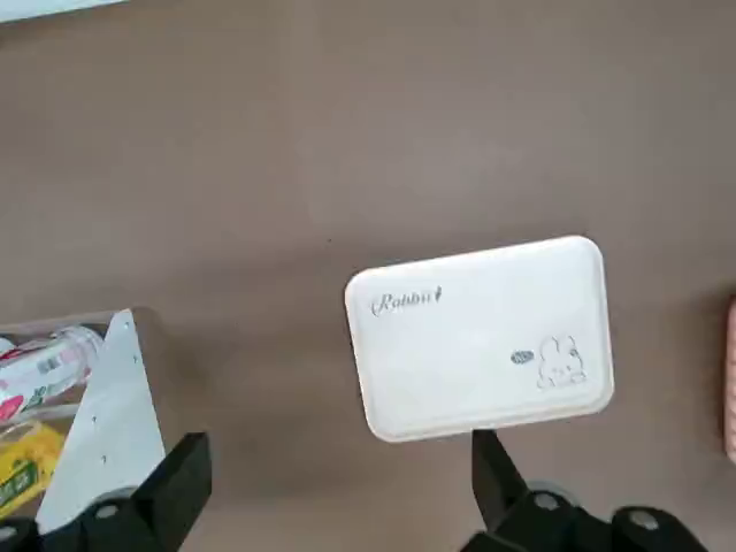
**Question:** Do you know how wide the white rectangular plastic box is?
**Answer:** ~12.2 inches

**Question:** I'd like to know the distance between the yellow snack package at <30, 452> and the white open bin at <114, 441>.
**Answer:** ~2.9 inches

